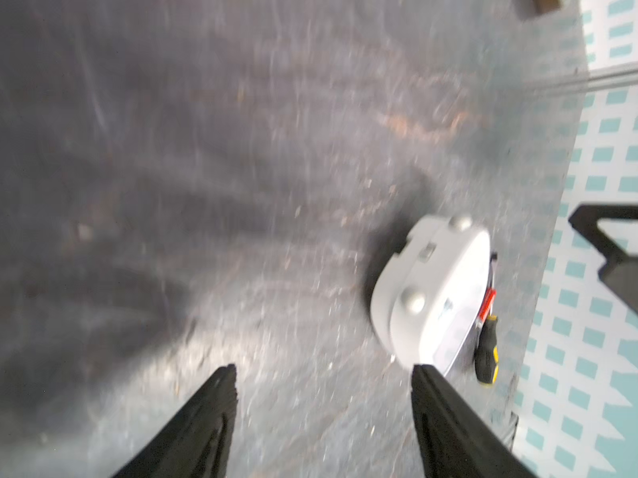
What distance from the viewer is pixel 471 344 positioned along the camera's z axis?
33.6cm

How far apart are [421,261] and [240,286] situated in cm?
10.4

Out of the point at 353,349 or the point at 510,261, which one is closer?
the point at 353,349

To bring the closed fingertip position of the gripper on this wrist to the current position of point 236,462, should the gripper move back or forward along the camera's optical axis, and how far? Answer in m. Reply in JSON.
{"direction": "forward", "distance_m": 0.036}

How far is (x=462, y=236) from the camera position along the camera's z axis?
0.160 metres

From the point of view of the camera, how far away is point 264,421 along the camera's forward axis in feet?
0.457

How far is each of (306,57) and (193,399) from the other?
0.129 meters

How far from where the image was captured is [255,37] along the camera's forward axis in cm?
10.2

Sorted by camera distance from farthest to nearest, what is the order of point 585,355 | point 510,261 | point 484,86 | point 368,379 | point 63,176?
1. point 585,355
2. point 510,261
3. point 484,86
4. point 368,379
5. point 63,176

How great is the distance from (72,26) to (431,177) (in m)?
0.205

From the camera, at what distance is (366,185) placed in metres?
0.160

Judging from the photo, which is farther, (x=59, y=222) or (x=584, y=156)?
(x=584, y=156)

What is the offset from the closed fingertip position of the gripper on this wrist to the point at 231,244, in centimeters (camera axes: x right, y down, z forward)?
(-3.6, -4.6, 1.5)

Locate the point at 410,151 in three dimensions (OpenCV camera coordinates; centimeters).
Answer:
(6.3, -5.6, 18.3)

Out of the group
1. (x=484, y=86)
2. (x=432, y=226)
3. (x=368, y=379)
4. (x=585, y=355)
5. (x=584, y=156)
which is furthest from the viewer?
(x=584, y=156)

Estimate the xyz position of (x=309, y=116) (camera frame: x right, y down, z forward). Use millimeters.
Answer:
(-4, -54, 124)

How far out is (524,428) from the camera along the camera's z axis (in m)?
0.615

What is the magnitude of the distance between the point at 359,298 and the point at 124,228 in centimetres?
13.1

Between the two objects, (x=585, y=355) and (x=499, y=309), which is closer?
(x=499, y=309)

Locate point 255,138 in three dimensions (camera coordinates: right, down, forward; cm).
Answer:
(-2.6, -3.9, 10.9)

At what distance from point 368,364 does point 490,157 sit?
233 mm

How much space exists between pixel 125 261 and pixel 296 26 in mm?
109

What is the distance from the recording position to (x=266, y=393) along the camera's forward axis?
13.7 cm

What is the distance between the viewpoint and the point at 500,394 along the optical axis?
0.482 metres

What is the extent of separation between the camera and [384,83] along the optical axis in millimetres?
155

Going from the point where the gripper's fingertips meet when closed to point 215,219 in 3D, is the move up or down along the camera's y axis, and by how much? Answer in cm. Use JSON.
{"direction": "up", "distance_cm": 5.5}

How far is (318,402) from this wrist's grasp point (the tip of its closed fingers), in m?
0.082
